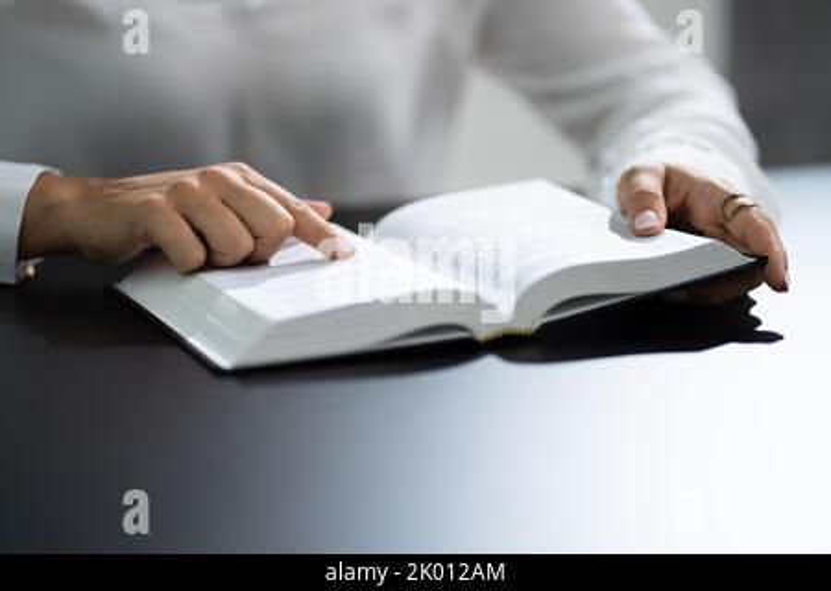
What is the depth value of the open book? approx. 82.9 centimeters
Okay, and how long is the open book? approx. 29.0 centimeters
